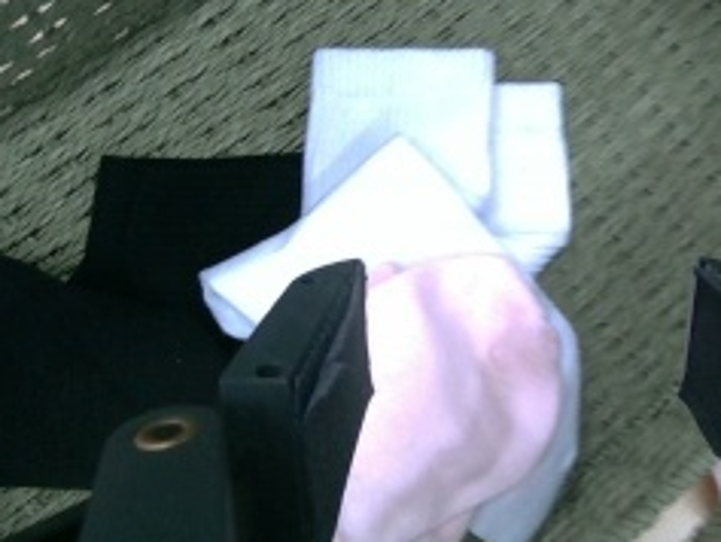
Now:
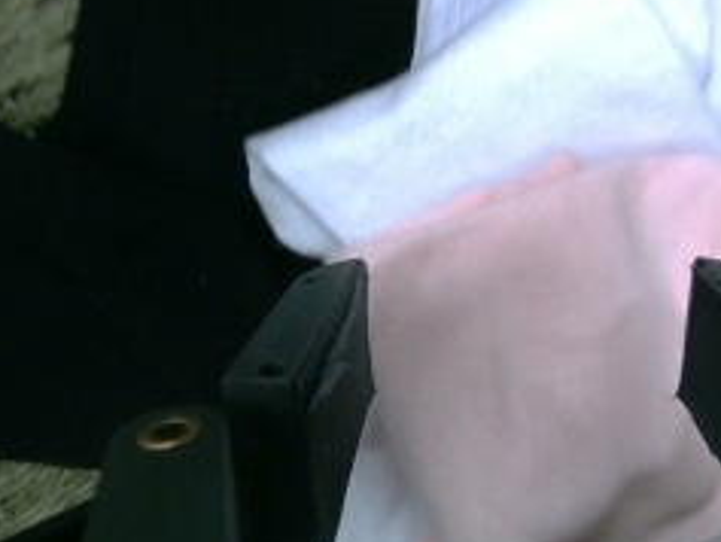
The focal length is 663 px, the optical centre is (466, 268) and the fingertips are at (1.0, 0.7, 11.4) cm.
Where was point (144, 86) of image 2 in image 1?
[135, 242]
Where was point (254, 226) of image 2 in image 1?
[208, 324]
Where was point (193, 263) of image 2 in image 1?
[171, 351]
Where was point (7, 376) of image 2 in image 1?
[57, 431]
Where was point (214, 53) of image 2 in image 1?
[178, 217]
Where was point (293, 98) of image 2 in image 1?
[229, 242]
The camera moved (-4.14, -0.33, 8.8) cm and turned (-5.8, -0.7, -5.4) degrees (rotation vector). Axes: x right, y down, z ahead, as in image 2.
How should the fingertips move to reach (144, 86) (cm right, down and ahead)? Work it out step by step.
Same point in image 1: (135, 242)
Lens distortion: small
With the camera's turn undone = (135, 242) rotated by (5.8, 0.7, 5.4) degrees = (148, 144)
Parallax in y = 144 - 86 = 58 px
Pixels from centre = 144 - 268 = -124 px
Depth = (focal length * move down - pixels from centre * move ahead) / parallax = (663 * (-0.33) - (-124) * 8.8) / 58 = (-218.79 - (-1091.2)) / 58 = 872.41 / 58 = 15.0 cm
Right of the camera = (x - centre x) * depth / focal length = (144 - 466) * 15.0 / 663 = -7.3 cm
Down from the camera = (y - centre y) * depth / focal length = (86 - 268) * 15.0 / 663 = -4.1 cm
From the fingertips = (right, down, depth) - fingertips = (-7.3, -4.1, 15.0) - (1.0, 0.7, 11.4) = (-8.3, -4.8, 3.6) cm
Would the fingertips close on that exact spot? no
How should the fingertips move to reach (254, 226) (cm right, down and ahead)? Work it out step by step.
Same point in image 1: (208, 324)
Lens distortion: small
With the camera's turn undone = (208, 324) rotated by (5.8, 0.7, 5.4) degrees = (217, 233)
Parallax in x = 217 - 254 = -37 px
Pixels from centre = 217 - 466 = -249 px
Depth = (focal length * move right - pixels from centre * move ahead) / parallax = (663 * (-4.14) - (-249) * 8.8) / (-37) = (-2744.82 - (-2191.2)) / (-37) = -553.62 / (-37) = 15.0 cm
Right of the camera = (x - centre x) * depth / focal length = (254 - 466) * 15.0 / 663 = -4.8 cm
Down from the camera = (y - centre y) * depth / focal length = (226 - 268) * 15.0 / 663 = -1.0 cm
From the fingertips = (right, down, depth) - fingertips = (-4.8, -1.0, 15.0) - (1.0, 0.7, 11.4) = (-5.8, -1.7, 3.6) cm
Would the fingertips close on that exact spot? no
